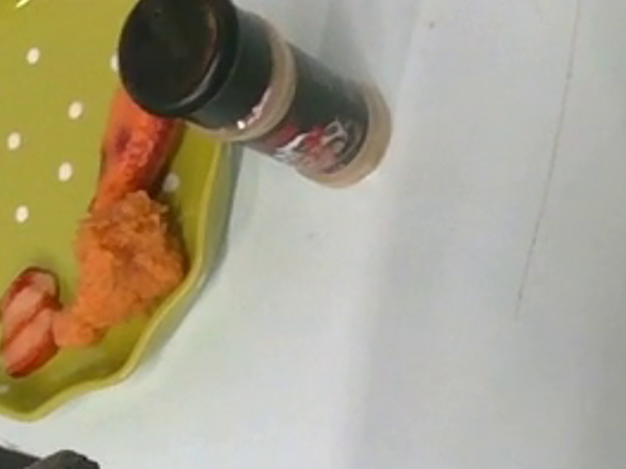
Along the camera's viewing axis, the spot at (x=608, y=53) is 13.7 in out.
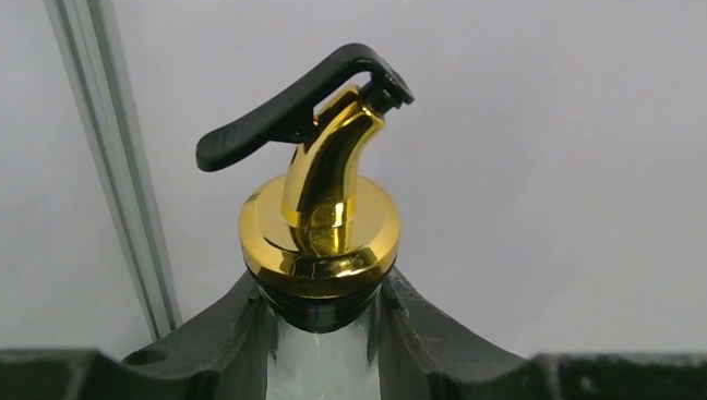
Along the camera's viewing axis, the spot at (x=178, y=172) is 15.8 in out.
